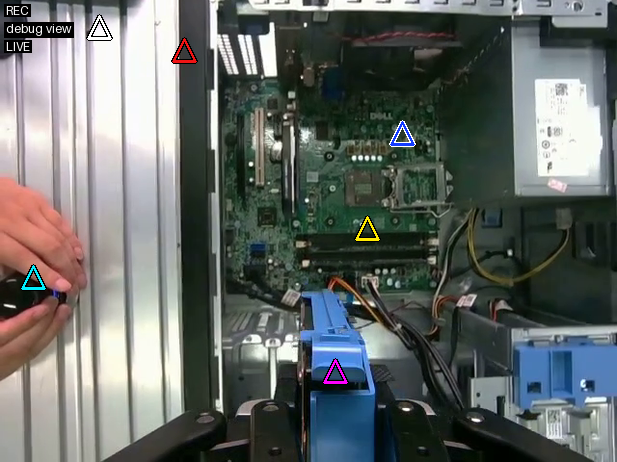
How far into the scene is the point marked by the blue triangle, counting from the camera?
about 440 mm
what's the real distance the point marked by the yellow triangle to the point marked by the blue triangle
about 117 mm
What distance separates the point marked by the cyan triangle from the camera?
about 379 mm
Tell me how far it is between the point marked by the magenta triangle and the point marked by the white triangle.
about 500 mm
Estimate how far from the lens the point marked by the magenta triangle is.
about 128 mm
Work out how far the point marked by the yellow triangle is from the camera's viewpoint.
about 437 mm
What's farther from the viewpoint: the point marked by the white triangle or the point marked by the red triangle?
the point marked by the white triangle
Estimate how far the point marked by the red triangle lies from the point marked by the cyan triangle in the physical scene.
about 277 mm
